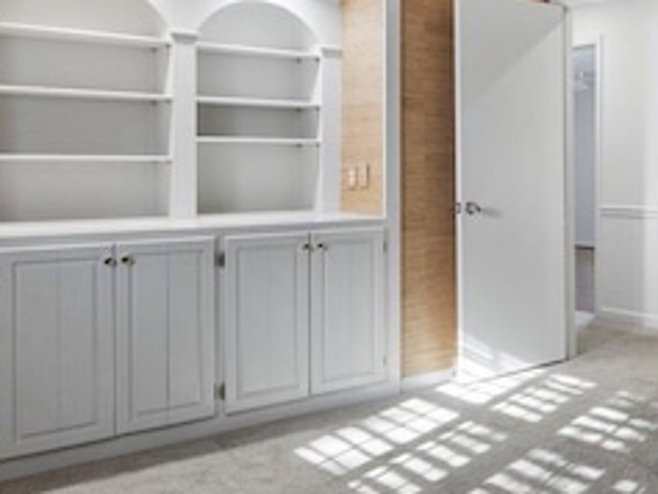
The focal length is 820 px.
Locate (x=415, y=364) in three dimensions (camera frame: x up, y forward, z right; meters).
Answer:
(-0.64, 4.55, 0.49)

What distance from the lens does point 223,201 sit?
457cm

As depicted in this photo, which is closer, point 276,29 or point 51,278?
point 51,278

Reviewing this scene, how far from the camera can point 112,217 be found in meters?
4.30

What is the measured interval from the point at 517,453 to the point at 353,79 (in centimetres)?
219

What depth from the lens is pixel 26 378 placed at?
359cm

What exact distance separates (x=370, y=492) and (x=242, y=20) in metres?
2.58

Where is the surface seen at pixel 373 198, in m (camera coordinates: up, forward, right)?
(0.27, 4.43, 0.26)

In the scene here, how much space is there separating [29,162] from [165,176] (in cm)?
60

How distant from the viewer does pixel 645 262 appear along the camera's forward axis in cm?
583

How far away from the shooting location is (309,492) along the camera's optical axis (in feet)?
10.7

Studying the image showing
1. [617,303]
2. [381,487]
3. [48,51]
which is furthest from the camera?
[617,303]

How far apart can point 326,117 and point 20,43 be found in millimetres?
1512

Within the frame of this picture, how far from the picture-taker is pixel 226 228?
13.0 ft

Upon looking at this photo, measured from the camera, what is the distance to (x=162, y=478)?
3522 mm

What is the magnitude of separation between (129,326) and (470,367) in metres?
1.85

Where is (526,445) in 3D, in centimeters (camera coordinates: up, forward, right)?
(-87, 358, 88)

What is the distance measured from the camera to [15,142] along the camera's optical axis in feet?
13.4

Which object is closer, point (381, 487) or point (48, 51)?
point (381, 487)

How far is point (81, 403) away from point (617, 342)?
3387 mm

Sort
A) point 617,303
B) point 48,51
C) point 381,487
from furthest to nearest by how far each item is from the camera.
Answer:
point 617,303 → point 48,51 → point 381,487

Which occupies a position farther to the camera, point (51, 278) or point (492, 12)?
point (492, 12)

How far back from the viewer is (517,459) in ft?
11.2
